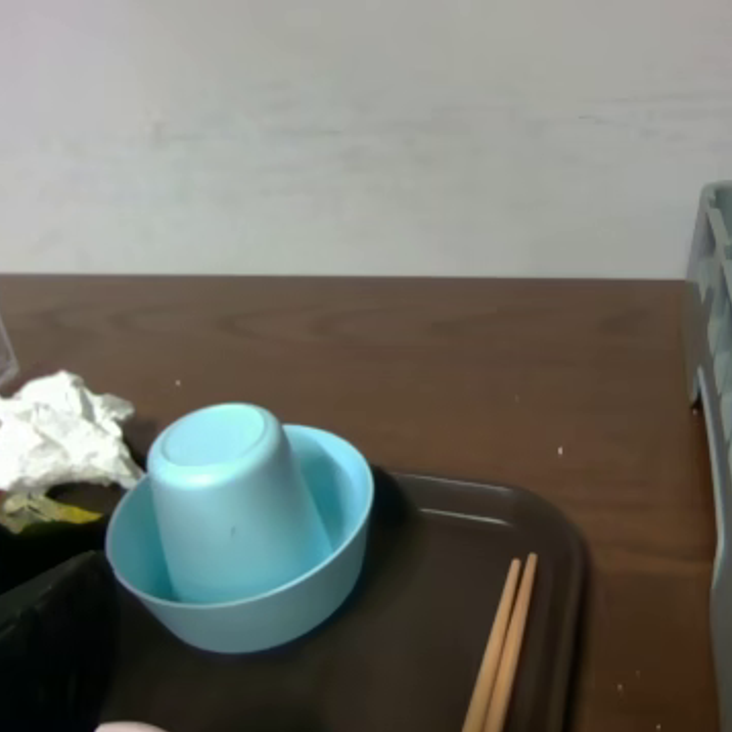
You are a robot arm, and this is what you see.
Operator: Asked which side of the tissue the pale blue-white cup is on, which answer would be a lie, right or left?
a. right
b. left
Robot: b. left
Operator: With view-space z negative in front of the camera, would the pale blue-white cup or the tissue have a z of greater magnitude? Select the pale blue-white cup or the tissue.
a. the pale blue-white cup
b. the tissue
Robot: b. the tissue
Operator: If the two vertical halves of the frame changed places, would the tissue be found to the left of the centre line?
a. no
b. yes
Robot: a. no
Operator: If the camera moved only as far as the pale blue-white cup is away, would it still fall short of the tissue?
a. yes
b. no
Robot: a. yes
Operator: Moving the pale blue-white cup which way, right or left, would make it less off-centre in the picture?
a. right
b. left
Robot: a. right
